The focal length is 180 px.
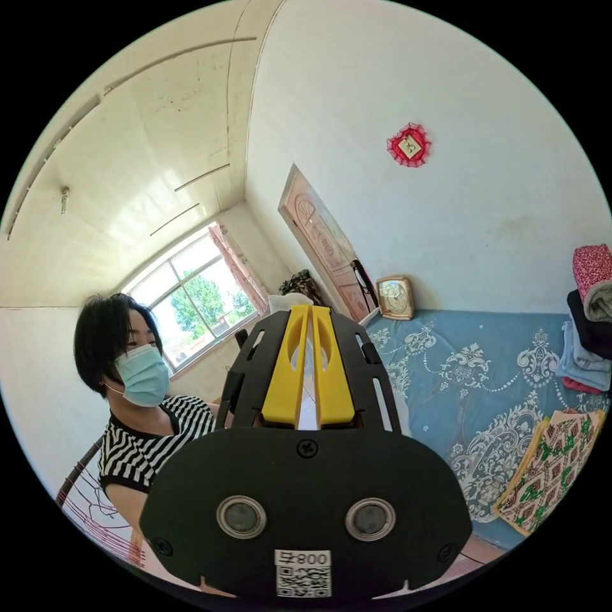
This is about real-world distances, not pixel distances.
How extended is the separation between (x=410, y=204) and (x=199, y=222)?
3714mm

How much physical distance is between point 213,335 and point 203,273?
4.254 feet

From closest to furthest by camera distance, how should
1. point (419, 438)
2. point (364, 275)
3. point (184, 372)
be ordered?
point (419, 438) → point (364, 275) → point (184, 372)

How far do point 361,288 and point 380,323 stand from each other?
481 millimetres

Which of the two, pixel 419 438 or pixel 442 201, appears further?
pixel 442 201

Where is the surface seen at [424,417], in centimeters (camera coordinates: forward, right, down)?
(56.0, 46.9, 41.9)

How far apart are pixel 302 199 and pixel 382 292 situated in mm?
1434

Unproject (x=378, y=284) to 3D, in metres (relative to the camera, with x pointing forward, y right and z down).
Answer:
(1.487, 0.610, -0.254)

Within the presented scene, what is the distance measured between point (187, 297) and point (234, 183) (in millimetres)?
2419

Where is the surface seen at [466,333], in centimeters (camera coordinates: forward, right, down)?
(75.3, 86.5, 11.3)

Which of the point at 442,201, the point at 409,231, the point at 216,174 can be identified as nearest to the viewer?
the point at 442,201

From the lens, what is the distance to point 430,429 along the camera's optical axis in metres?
0.50

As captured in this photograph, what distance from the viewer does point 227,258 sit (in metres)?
3.21

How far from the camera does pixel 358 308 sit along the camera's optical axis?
7.657 ft

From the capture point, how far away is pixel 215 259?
3.33 metres

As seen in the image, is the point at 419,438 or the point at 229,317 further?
the point at 229,317

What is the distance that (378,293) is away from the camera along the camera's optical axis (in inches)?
59.54

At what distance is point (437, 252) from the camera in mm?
888

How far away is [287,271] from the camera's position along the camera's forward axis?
3.57m

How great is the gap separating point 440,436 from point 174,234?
4.28 m

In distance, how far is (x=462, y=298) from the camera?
0.88 meters

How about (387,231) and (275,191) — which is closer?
(387,231)

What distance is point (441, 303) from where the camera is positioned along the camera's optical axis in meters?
1.05
